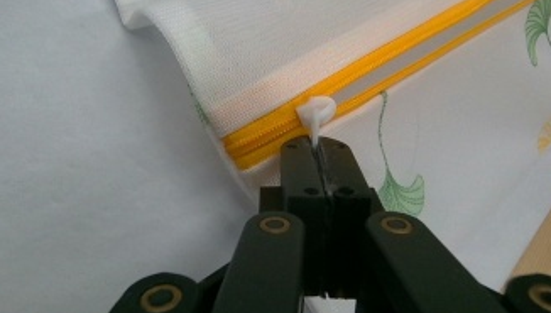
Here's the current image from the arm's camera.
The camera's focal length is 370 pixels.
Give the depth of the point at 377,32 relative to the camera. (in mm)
161 mm.

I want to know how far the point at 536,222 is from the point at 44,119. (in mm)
251 mm.

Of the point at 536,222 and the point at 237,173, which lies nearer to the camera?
The point at 237,173.

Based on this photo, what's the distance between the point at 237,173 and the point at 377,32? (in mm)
95 mm.

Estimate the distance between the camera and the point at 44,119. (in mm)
110 mm.

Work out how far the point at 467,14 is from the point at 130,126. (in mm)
175 mm.

